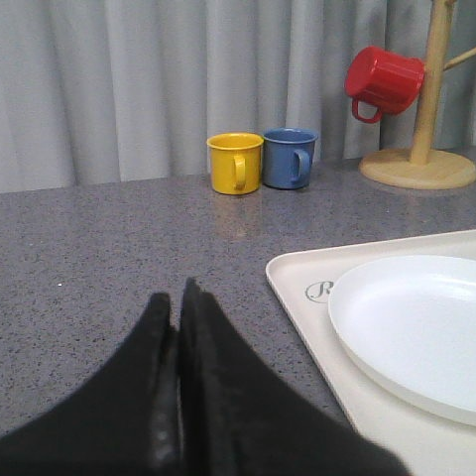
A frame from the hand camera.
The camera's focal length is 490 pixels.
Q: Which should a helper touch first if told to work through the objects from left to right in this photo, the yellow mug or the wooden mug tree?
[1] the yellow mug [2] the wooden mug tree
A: 1
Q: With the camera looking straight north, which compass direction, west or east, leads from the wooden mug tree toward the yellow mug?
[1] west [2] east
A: 1
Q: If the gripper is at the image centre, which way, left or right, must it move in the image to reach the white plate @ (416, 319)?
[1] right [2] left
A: 1
